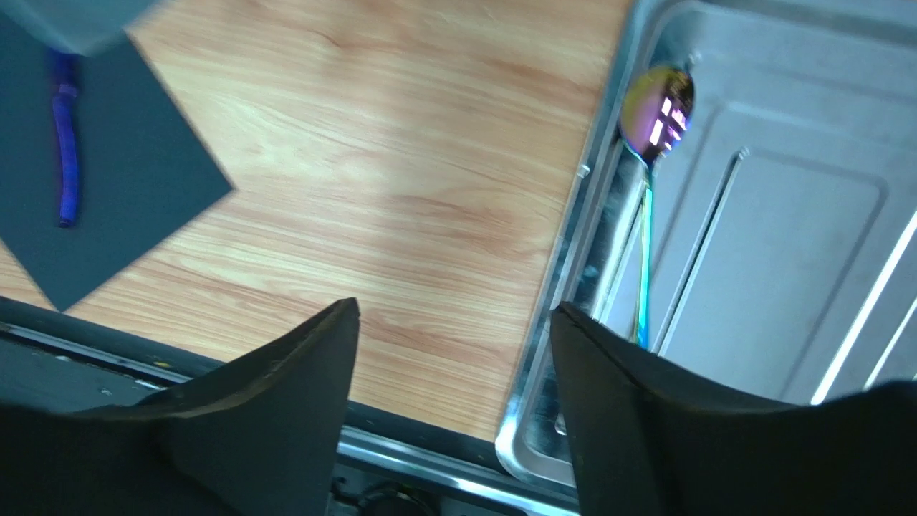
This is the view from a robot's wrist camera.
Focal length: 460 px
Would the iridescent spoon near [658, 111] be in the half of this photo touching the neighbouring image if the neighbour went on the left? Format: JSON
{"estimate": "no"}
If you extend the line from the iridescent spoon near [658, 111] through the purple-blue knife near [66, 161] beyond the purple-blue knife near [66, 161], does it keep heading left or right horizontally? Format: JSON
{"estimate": "left"}
